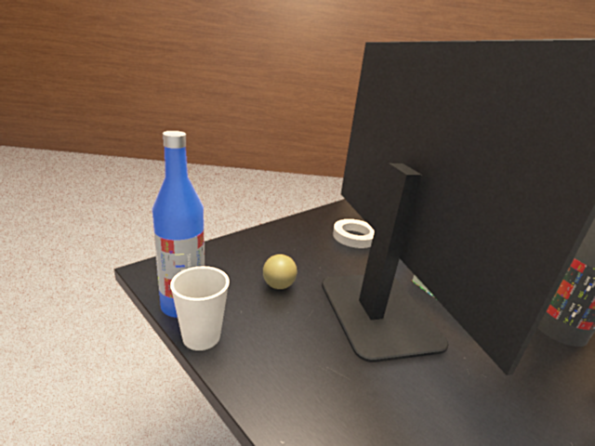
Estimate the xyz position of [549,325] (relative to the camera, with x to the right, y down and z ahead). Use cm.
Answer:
(46.1, 18.8, 63.4)

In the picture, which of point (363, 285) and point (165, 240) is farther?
point (363, 285)

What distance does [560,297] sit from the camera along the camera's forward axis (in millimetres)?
614

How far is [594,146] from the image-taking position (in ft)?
0.923

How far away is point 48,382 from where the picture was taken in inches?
44.22

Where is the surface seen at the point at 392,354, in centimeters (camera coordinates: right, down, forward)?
(15.0, 20.7, 54.7)

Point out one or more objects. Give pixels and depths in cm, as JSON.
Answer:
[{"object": "ball", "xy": [280, 271], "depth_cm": 64.8}, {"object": "cup", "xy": [200, 311], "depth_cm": 48.5}, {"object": "bottle", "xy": [177, 221], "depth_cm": 50.9}, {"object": "monitor", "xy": [467, 190], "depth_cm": 41.9}]

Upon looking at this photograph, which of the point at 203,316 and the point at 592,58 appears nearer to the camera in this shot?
the point at 592,58

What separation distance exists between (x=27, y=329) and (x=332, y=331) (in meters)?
1.313

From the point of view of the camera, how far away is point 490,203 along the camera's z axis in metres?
0.385

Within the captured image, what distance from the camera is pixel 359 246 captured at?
868 mm

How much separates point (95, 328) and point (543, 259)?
4.885 ft

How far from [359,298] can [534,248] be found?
1.189ft

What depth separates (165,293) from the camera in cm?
56.9

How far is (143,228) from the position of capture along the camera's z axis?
2096 mm

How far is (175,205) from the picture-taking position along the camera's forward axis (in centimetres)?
50.6

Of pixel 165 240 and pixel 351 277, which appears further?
pixel 351 277

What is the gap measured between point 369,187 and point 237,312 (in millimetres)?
339
